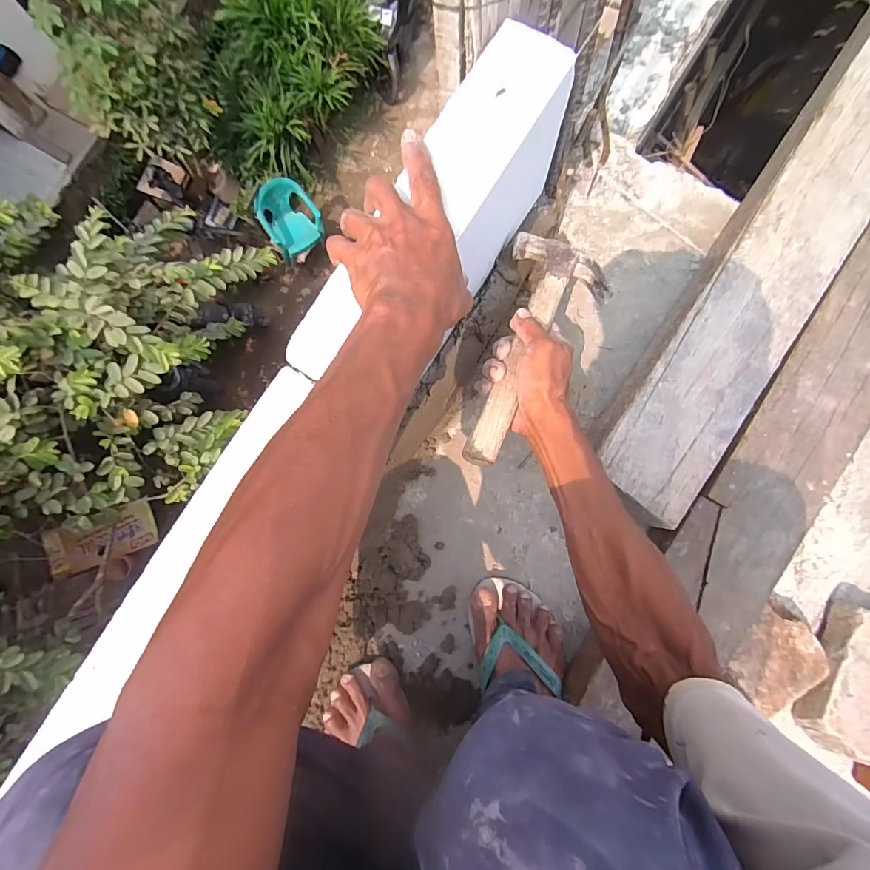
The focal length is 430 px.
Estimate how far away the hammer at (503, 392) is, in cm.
48.0
